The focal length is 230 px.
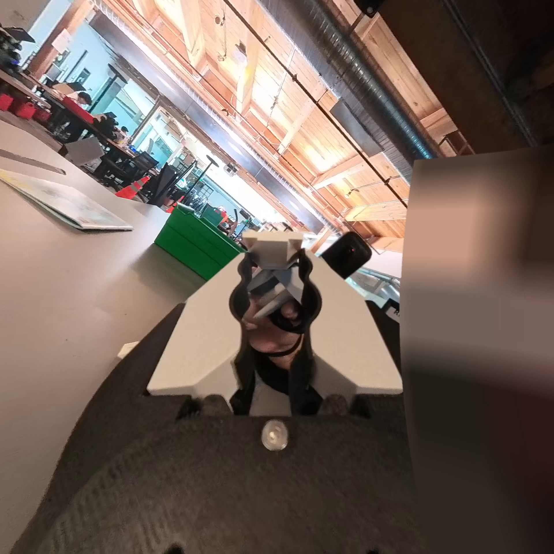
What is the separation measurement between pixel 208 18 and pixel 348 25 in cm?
326.4

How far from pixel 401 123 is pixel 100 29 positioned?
20.051 ft

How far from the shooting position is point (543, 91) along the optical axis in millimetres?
1874

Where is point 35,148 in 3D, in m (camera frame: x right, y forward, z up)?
(-0.515, 0.496, 0.274)

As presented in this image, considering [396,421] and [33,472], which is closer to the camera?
[396,421]

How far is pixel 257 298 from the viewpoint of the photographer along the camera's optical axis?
0.785 ft

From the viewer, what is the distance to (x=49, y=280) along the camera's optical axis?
0.664ft

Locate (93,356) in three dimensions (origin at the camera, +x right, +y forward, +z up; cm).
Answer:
(-13.4, 17.0, -5.8)

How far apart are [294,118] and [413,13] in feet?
10.333

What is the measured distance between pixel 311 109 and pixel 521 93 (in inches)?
106.15

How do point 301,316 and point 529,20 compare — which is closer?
point 301,316

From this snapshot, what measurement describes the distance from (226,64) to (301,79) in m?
2.008

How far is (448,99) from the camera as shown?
198.3cm

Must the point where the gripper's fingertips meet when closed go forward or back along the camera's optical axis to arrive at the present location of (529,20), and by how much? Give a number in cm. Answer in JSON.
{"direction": "forward", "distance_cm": 151.0}

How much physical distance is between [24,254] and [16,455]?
0.183 metres

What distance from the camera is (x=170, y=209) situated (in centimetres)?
458.9

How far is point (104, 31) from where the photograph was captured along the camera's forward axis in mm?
4508

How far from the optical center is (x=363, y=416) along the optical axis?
0.206 ft

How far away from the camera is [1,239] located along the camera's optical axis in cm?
20.4

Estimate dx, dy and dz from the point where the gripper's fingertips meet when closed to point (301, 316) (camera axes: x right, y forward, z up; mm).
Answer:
(24, 74, -54)

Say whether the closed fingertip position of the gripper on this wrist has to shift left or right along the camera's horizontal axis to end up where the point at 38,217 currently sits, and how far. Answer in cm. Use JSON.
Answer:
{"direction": "left", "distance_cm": 28.1}

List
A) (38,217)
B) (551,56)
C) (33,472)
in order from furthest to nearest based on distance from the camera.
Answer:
(551,56)
(38,217)
(33,472)

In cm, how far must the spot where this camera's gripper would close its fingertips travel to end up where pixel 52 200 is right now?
36.9

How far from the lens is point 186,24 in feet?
12.280

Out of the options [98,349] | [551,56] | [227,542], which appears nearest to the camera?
[227,542]

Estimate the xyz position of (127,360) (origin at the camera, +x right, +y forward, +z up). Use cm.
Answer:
(-4.5, 7.0, -2.5)
